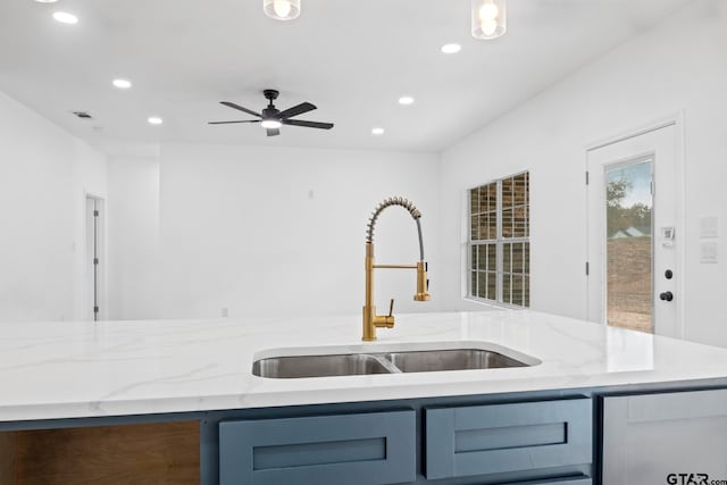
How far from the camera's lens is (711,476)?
3.65 feet

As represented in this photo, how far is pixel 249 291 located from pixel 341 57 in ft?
12.8

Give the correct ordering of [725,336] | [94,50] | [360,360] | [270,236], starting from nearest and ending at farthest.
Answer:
[360,360] → [725,336] → [94,50] → [270,236]

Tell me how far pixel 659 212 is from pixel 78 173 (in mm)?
6294

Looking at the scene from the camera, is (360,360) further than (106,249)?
No

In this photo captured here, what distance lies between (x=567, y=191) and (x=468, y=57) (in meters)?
1.37

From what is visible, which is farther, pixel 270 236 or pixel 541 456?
pixel 270 236

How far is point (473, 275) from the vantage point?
6195 millimetres

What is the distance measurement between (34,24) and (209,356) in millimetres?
3005

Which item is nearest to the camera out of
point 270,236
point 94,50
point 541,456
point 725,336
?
point 541,456

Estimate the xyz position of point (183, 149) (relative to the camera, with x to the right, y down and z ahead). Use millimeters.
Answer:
(-2359, -1220, 6512)

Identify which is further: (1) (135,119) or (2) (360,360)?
(1) (135,119)

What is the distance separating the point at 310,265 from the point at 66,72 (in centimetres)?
371

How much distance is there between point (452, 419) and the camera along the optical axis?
99 cm

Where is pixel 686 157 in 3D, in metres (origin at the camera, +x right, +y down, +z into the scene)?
(1.87, -0.49, 2.87)

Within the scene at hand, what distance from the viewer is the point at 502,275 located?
5.39 m

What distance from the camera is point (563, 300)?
412cm

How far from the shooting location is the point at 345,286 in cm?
688

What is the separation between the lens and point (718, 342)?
2.67 m

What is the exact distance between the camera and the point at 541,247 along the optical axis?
447cm

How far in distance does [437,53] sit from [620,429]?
3045 mm

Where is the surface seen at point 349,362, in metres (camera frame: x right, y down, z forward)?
(-0.04, 0.35, 1.45)

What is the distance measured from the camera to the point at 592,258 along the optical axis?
3.76 m
